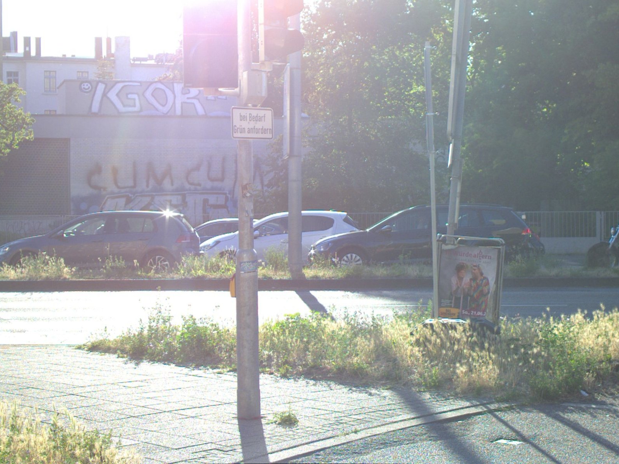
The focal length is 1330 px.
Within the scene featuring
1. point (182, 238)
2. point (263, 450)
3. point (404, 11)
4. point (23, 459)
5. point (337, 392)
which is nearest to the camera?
point (23, 459)

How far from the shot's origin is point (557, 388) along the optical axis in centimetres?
1063

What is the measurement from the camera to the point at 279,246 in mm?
29682

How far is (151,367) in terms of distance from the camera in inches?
502

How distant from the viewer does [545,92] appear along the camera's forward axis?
175ft

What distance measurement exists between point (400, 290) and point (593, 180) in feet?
72.3

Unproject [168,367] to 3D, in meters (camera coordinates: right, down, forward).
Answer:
(-1.35, 1.29, 12.72)

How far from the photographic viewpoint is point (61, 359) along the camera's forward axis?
44.5 ft

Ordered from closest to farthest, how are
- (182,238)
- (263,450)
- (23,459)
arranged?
(23,459), (263,450), (182,238)

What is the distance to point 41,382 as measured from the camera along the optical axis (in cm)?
1147

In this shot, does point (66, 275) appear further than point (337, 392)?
Yes

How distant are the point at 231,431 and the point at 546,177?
4048 cm

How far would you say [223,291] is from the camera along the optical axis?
2220 cm

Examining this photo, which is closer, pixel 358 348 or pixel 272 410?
pixel 272 410

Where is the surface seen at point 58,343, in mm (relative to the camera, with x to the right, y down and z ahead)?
(-2891, 1276, 15270)

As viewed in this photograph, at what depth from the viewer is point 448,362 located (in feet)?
38.3

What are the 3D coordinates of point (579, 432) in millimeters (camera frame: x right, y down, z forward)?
(1899, 1398, 9354)

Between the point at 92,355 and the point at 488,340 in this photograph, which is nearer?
the point at 488,340

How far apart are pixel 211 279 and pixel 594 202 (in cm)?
2450

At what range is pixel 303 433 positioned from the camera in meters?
9.09

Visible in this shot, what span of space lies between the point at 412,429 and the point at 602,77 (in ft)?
113

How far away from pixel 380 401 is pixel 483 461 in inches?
92.9

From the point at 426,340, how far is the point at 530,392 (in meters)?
1.97
